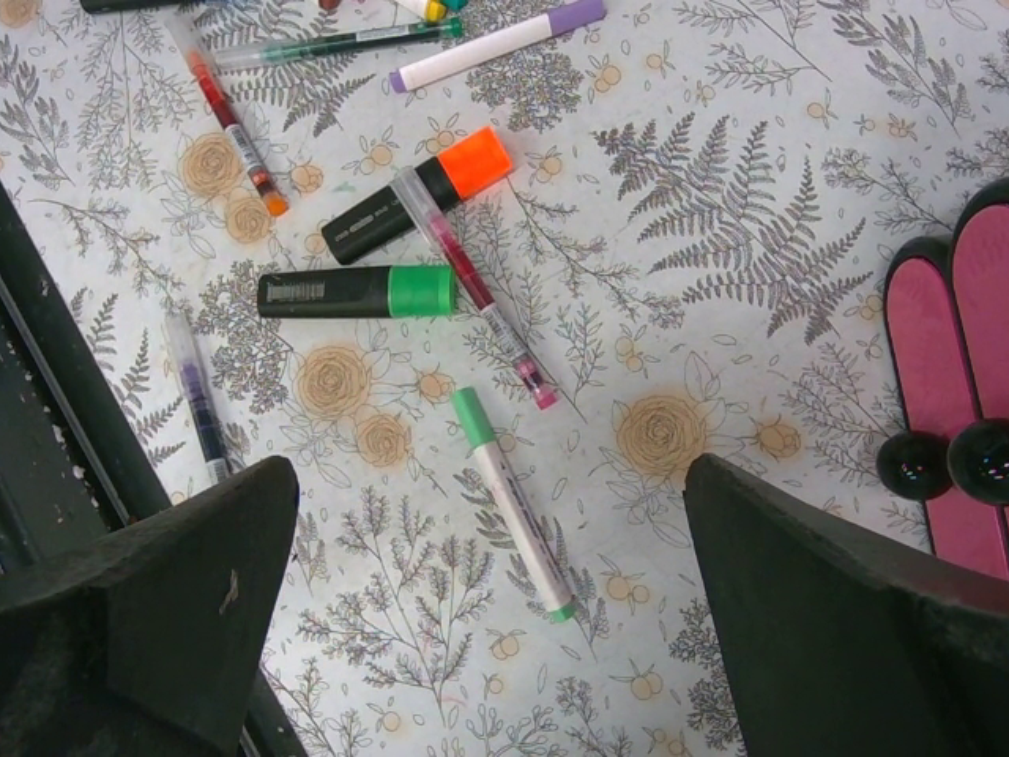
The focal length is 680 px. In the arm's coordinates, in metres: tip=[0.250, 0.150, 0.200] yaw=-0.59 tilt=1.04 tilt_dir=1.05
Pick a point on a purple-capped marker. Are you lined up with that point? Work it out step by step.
Purple-capped marker: pixel (434, 63)
Going straight down, the gripper lands at: (539, 486)
Offset right in the image ≈ -0.053 m
Offset up in the image ≈ 0.227 m
Image right, in the arm's axes = (cos(yaw), sin(yaw)) = (cos(-0.59), sin(-0.59)) = (0.831, -0.556)
Image up, in the arm's axes = (-sin(yaw), cos(yaw)) = (0.556, 0.831)
Move = offset right × image right + offset up × image up = -0.053 × (0.831, -0.556) + 0.227 × (0.556, 0.831) = (0.082, 0.218) m
Target = tip + move = (0.250, 0.150) + (0.082, 0.218) = (0.332, 0.368) m
Distance to move = √(0.082² + 0.218²) = 0.233 m
Lined up (within 0.02 m)? 0.233 ≥ 0.02, so no
